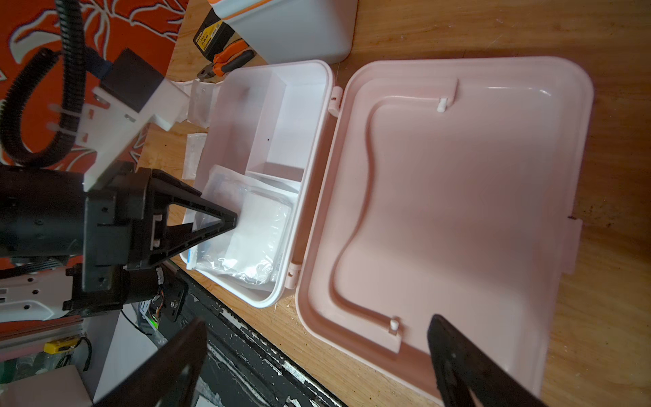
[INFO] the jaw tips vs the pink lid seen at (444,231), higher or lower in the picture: lower
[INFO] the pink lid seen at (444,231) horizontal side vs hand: right
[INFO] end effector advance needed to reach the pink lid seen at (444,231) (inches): 3
